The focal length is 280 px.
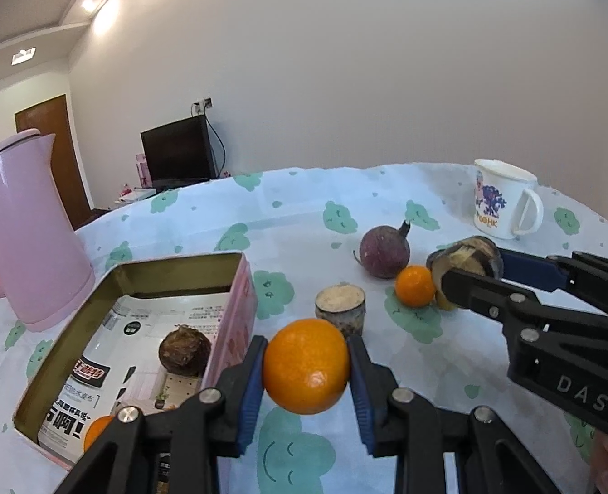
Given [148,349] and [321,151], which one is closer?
[148,349]

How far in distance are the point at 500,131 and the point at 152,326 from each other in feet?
4.496

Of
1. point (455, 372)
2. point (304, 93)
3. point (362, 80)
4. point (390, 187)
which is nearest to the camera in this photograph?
point (455, 372)

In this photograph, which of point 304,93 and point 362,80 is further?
point 304,93

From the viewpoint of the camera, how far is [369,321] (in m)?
0.211

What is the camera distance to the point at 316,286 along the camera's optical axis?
255mm

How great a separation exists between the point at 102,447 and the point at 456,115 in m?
1.371

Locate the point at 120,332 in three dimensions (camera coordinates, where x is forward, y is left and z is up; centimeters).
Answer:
(20.9, 17.2, -7.6)

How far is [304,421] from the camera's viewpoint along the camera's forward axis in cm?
13.9

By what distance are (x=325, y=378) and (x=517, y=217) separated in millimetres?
359

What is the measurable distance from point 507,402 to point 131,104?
9.389 feet

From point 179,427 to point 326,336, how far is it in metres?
0.062

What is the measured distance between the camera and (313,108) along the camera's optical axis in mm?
1311

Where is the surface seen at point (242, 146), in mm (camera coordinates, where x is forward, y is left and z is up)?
(1617, 381, 632)

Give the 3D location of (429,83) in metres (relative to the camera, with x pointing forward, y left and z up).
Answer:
(0.994, -0.551, 0.750)

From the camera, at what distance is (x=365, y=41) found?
1022 mm

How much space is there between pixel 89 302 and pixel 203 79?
1821mm

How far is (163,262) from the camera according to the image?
0.781 feet

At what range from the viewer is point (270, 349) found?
0.329 feet

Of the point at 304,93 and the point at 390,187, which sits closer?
the point at 390,187

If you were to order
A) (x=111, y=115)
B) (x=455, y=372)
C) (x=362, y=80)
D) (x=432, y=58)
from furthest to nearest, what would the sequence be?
(x=111, y=115), (x=362, y=80), (x=432, y=58), (x=455, y=372)

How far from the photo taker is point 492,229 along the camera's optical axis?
32.2 cm

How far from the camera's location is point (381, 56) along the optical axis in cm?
103.0
